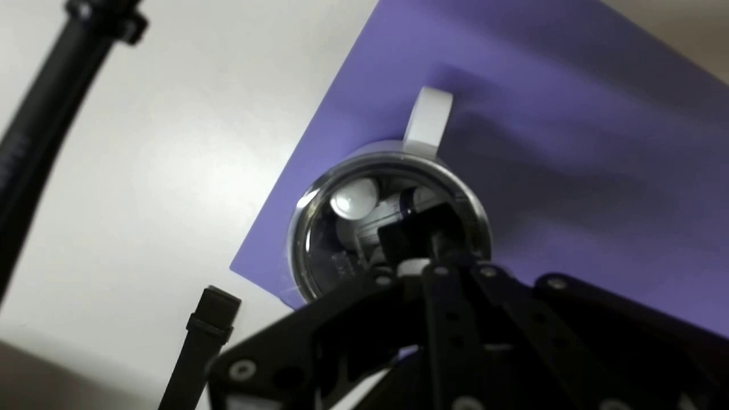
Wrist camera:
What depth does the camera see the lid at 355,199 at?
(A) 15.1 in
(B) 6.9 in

(B) 6.9 in

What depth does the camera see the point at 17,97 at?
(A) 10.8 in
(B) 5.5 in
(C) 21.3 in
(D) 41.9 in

(A) 10.8 in

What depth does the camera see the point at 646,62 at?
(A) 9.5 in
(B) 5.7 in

(A) 9.5 in

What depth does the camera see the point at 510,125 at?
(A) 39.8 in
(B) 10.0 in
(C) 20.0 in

(B) 10.0 in

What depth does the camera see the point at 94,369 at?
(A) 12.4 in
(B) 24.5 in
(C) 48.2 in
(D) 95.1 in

(A) 12.4 in

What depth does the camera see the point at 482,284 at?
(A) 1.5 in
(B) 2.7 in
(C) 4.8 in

(C) 4.8 in

